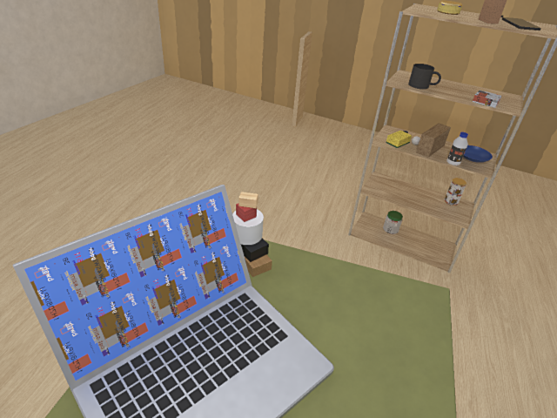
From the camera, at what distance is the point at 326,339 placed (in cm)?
62.9

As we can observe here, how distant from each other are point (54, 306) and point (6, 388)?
1150mm

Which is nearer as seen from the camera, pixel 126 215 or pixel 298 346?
pixel 298 346

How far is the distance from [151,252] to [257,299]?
19.8cm

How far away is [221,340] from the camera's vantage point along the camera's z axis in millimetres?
600

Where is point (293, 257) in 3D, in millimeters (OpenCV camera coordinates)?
(30, 95, 775)

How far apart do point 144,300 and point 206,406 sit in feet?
0.561

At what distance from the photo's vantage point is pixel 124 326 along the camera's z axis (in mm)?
559

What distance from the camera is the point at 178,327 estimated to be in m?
0.613

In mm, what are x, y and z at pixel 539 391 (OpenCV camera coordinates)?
(966, 675, 1459)

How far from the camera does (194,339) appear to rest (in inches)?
23.53

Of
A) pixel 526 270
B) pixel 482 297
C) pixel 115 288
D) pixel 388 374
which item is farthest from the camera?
pixel 526 270

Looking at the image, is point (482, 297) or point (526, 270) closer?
point (482, 297)

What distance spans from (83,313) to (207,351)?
0.594 feet

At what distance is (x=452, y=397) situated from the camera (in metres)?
0.566

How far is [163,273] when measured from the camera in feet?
1.928

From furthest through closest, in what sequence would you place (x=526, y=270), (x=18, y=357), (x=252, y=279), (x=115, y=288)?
(x=526, y=270) → (x=18, y=357) → (x=252, y=279) → (x=115, y=288)

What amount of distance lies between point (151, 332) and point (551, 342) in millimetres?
1732

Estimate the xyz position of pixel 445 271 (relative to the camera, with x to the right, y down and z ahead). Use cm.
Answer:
(82.0, 30.6, 193.7)

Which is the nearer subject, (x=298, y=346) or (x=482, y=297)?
(x=298, y=346)

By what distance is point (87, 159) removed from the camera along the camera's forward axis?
8.300ft

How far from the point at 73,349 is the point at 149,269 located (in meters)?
0.138

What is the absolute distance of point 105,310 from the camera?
0.541 m
